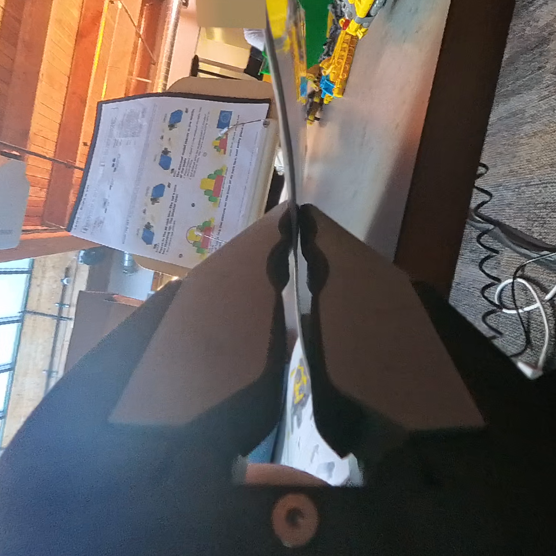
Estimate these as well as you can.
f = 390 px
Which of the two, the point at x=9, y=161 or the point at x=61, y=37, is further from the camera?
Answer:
the point at x=61, y=37
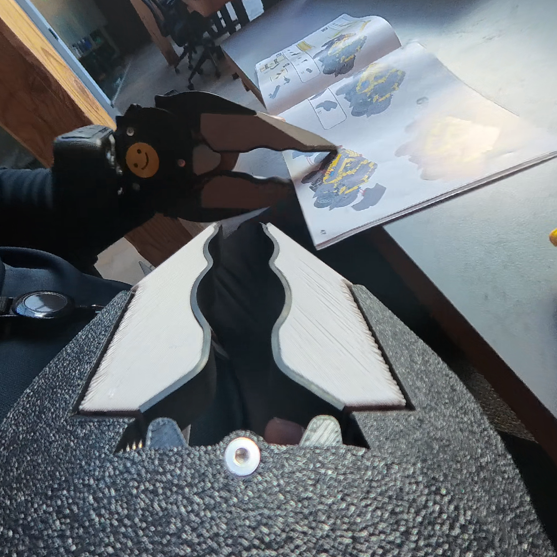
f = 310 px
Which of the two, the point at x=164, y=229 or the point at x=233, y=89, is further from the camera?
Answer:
the point at x=233, y=89
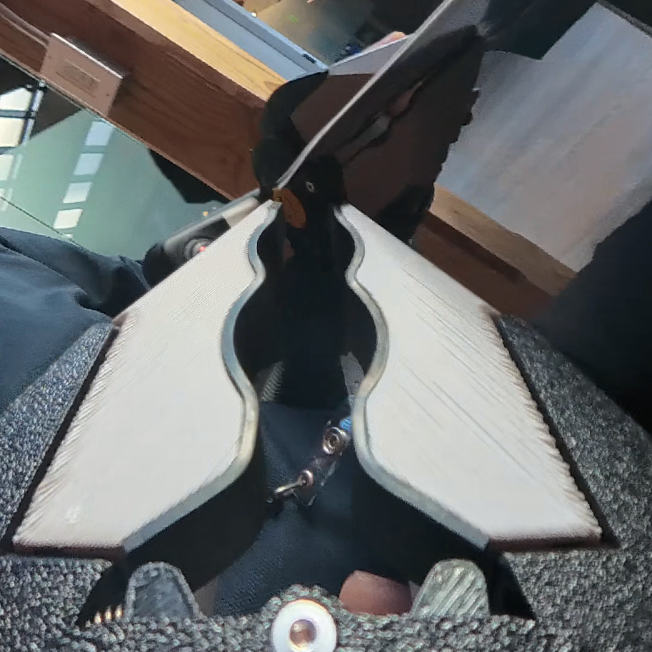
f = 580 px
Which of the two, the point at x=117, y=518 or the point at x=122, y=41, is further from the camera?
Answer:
the point at x=122, y=41
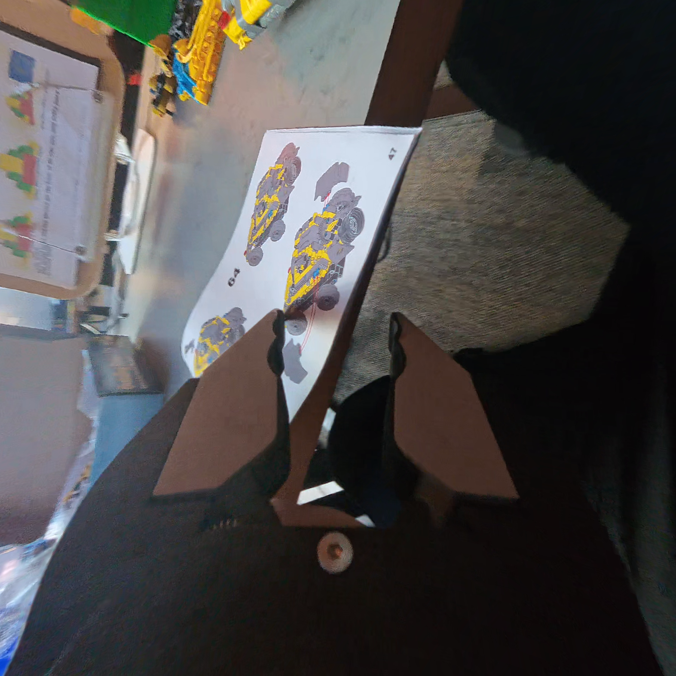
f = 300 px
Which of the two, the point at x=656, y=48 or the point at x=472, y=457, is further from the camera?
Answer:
the point at x=656, y=48
